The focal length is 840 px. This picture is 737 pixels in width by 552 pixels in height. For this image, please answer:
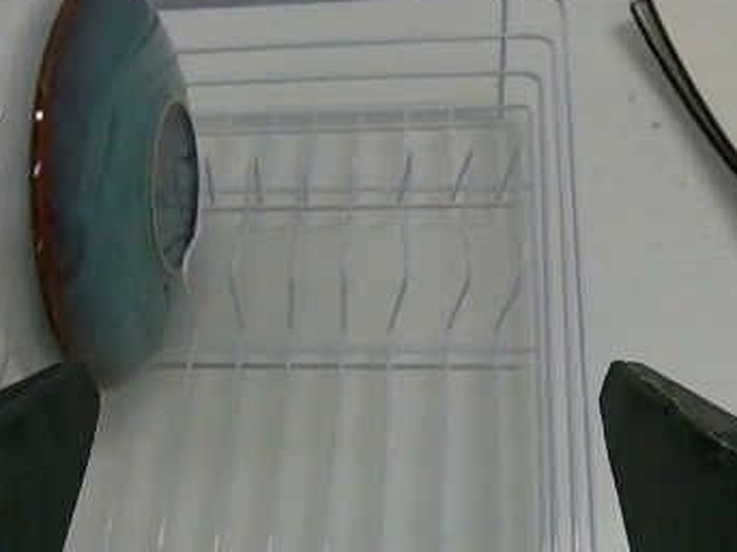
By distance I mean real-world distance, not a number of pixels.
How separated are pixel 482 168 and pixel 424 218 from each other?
0.169 feet

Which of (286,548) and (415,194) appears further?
(415,194)

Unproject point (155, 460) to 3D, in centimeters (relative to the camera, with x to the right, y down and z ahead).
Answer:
(-12.4, 10.7, 48.7)

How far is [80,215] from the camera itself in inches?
13.49

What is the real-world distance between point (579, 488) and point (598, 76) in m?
0.281

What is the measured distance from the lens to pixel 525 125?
55.9 cm

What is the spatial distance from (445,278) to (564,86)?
0.163m

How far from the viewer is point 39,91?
0.329 metres

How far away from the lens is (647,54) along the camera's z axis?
571 millimetres

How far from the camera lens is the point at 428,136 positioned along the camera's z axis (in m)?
0.565

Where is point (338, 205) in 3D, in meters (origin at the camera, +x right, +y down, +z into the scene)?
(-0.020, -0.046, 0.550)

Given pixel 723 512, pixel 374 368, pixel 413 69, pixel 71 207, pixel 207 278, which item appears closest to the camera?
pixel 723 512

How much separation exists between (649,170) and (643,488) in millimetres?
439

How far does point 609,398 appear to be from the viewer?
0.145 m

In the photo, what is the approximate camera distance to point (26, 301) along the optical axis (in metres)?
0.343

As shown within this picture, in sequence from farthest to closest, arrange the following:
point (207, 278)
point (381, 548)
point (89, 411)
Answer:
point (207, 278) → point (381, 548) → point (89, 411)

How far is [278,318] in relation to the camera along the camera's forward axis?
51.8 cm

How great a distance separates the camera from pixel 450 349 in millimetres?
493

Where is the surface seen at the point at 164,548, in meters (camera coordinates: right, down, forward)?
(-0.113, 0.151, 0.463)

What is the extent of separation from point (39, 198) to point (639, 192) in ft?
1.173

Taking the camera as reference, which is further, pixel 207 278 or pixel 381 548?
pixel 207 278

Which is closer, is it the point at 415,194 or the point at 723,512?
the point at 723,512
